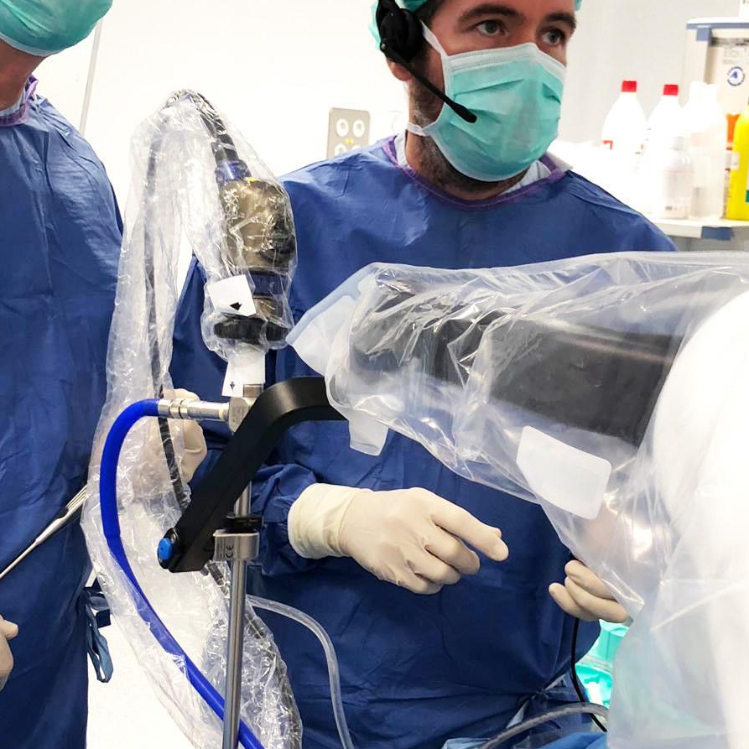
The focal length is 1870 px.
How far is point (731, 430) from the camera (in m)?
1.005
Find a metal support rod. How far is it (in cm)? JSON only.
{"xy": [231, 698], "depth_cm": 125.0}
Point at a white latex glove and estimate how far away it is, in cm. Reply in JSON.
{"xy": [394, 533], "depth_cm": 150.1}
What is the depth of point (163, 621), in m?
1.407
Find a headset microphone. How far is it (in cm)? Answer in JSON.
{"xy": [406, 28], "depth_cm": 176.2}
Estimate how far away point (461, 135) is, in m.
1.718
